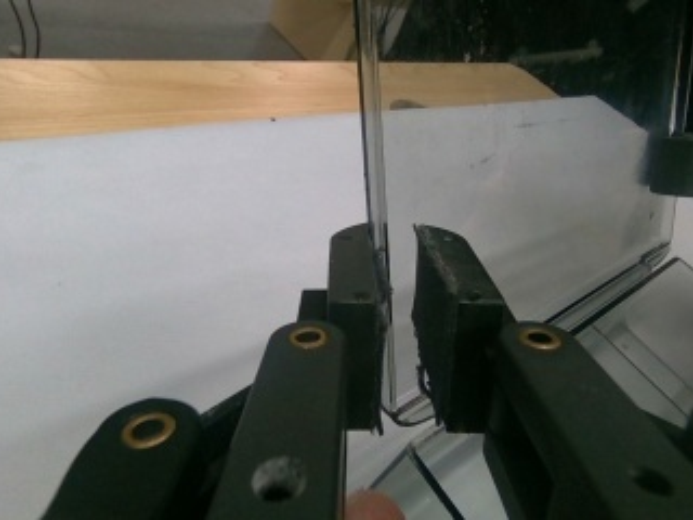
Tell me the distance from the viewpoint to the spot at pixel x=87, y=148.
204 mm

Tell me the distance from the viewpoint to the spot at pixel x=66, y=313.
150 mm

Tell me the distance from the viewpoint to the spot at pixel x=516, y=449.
71 mm

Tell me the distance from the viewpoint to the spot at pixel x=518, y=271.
157 mm

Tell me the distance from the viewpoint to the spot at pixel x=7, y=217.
167 mm

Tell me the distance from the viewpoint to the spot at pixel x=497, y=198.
137 mm

